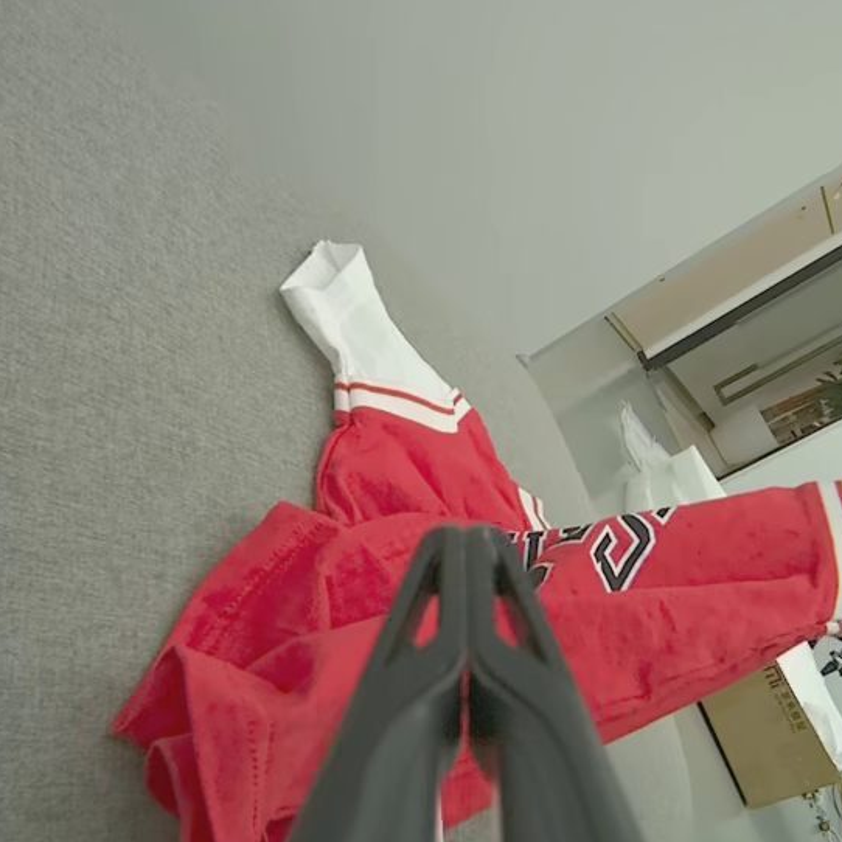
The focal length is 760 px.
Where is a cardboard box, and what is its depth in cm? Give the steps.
Pixel: (761, 726)
Endpoints: (727, 762), (813, 719)
Size in pixels = sqrt((813 - 727)^2 + (762 - 719)^2) = 96 px
Actual size ≈ 25.9 cm
Distance = focal length * actual size / size in pixels = 760 * 25.9 / 96 = 205.0 cm
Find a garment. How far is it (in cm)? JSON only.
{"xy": [685, 591], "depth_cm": 29.6}
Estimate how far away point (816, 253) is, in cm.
406.1
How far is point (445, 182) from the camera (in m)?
0.96
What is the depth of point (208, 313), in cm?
30.5
